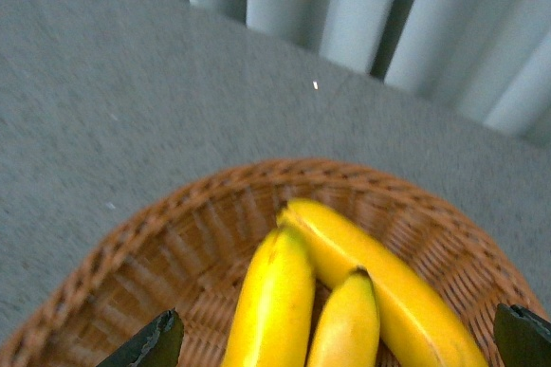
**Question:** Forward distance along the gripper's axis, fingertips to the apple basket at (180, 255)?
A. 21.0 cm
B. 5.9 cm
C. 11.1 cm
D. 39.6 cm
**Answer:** C. 11.1 cm

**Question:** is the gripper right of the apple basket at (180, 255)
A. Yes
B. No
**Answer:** A. Yes

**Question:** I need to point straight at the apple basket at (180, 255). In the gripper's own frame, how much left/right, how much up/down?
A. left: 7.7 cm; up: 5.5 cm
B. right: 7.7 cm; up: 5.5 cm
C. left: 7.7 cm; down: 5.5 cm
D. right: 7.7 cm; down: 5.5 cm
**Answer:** C. left: 7.7 cm; down: 5.5 cm

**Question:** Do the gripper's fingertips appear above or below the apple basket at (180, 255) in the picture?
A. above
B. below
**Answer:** B. below

